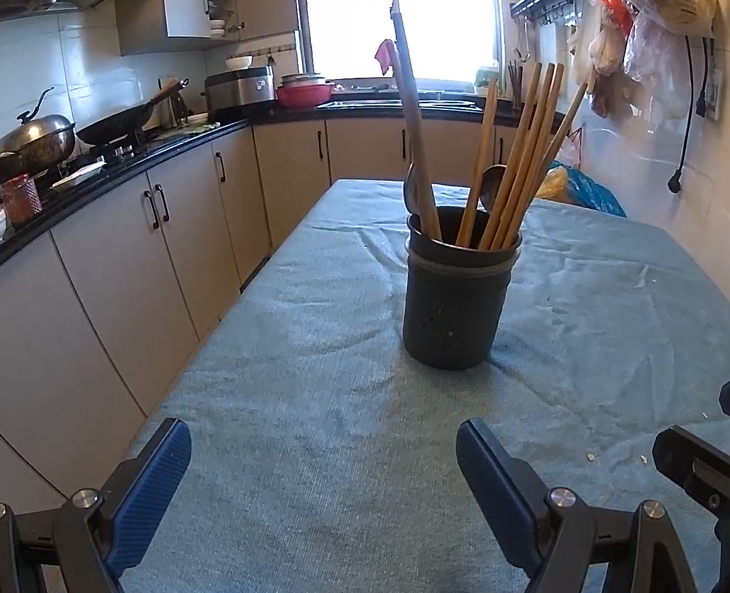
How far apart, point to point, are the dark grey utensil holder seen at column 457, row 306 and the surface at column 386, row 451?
10.3 cm.
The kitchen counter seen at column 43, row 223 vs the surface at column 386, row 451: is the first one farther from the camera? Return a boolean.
True
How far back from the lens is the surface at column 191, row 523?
15.6 cm.
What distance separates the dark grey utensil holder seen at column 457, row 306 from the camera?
23.1 cm.
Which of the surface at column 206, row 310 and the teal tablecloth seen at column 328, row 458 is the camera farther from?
The surface at column 206, row 310.
